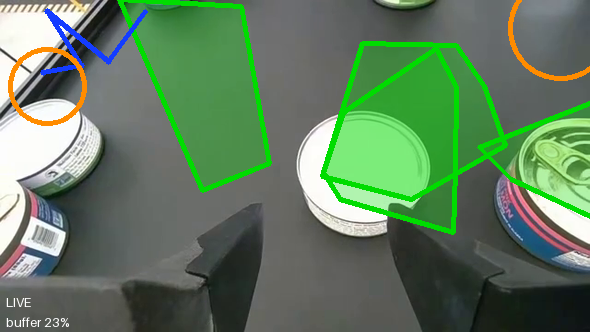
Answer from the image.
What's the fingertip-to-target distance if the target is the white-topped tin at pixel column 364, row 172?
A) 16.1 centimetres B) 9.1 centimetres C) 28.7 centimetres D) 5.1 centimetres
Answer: B
